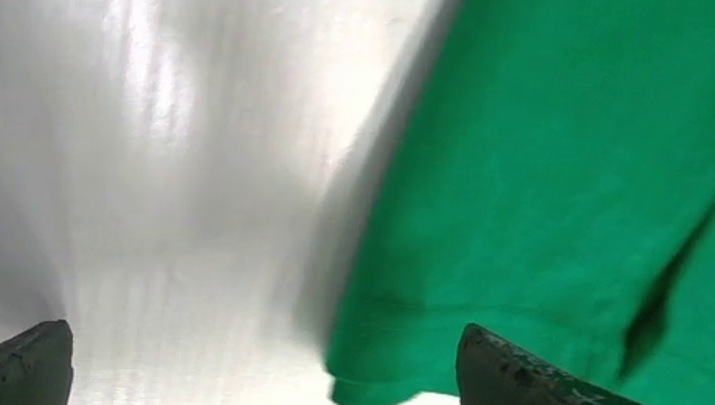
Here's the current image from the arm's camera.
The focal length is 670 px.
Which is closer to the camera if you compare point x=307, y=173 and point x=391, y=376?

point x=307, y=173

Give an estimate of the distance between point x=238, y=301 and point x=152, y=342. Round it. Don't use digits.

one inch

Estimate how far from the lens point x=242, y=109 is. Round it. Don't use digits.

six inches

Find out if point x=152, y=342 is farther than 4.6 inches from the camera

yes

